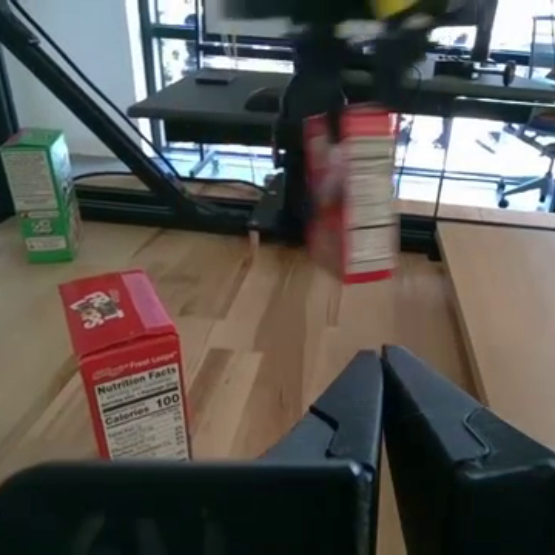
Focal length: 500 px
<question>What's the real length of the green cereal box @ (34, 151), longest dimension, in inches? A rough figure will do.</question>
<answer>Roughly 5 inches.</answer>
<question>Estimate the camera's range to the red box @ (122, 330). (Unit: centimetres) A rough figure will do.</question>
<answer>Roughly 22 centimetres.</answer>
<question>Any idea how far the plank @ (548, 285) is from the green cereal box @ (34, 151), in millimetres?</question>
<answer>Roughly 490 millimetres.</answer>
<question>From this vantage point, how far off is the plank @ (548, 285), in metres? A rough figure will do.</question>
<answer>Roughly 0.46 metres.</answer>
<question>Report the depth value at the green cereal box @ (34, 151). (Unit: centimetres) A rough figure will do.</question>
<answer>Roughly 46 centimetres.</answer>
